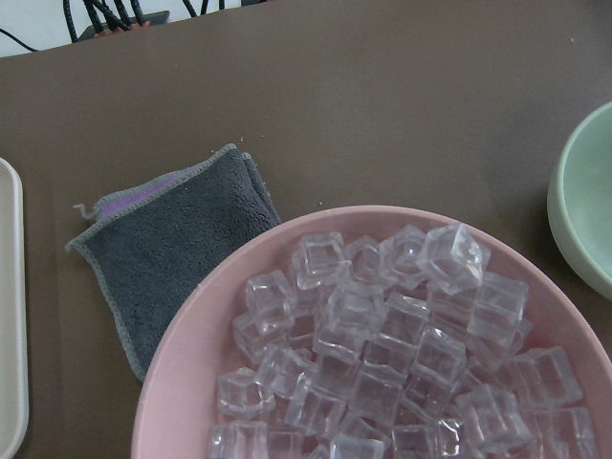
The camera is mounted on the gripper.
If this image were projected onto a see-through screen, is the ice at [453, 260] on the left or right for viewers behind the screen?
Left.

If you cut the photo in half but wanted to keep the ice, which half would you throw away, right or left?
Left.

